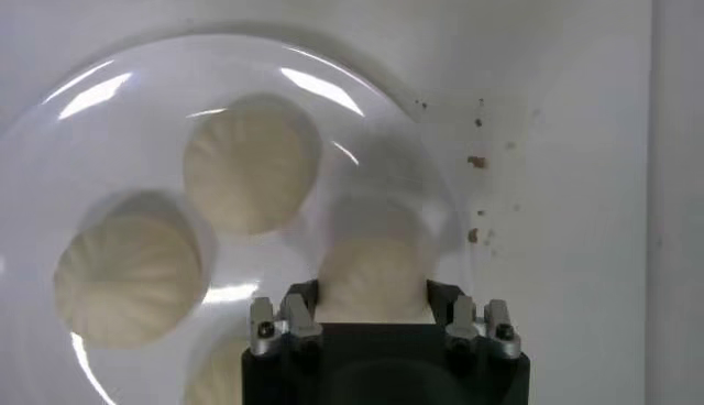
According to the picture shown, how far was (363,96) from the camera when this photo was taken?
9.52 inches

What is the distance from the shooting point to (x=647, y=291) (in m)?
0.295

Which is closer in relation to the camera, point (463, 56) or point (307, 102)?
point (307, 102)

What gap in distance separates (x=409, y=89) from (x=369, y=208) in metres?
0.094

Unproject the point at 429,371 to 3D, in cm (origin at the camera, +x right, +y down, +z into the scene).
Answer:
(2.7, 6.2, 13.3)

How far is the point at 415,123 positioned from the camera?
269 mm

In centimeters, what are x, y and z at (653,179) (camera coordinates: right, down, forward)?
(24.5, -2.0, 29.4)

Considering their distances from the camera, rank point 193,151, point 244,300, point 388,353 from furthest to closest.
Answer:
point 244,300 > point 193,151 > point 388,353

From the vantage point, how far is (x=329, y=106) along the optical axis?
24.5cm

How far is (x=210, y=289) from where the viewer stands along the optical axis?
9.73 inches

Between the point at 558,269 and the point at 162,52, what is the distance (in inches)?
12.69

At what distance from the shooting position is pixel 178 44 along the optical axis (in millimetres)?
224

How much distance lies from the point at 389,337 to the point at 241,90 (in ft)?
0.593

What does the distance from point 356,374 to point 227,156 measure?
0.487 ft

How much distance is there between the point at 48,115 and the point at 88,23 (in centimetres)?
7.2

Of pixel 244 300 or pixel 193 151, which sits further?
pixel 244 300

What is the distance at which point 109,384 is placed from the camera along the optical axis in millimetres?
240

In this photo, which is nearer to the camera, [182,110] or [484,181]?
[182,110]

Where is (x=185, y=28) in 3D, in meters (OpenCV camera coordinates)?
(-0.119, -0.122, 0.248)

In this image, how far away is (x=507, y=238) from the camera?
10.93 inches

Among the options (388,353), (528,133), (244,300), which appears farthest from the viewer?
(528,133)

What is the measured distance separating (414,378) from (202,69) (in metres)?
0.216

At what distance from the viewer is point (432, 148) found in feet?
0.886
